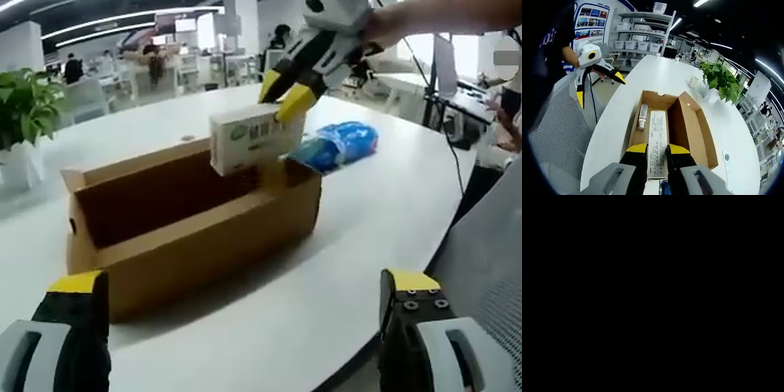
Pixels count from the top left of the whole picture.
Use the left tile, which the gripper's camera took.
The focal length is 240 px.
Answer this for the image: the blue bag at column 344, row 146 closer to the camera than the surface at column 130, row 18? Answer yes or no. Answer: Yes.
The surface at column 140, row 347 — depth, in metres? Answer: 0.188 m.
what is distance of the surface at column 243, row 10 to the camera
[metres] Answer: 5.011 m.
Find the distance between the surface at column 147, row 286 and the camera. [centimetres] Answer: 20.4 cm.
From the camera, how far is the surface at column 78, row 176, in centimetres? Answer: 32.5 cm.
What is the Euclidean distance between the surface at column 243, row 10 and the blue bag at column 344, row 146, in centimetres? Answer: 660.0 cm.
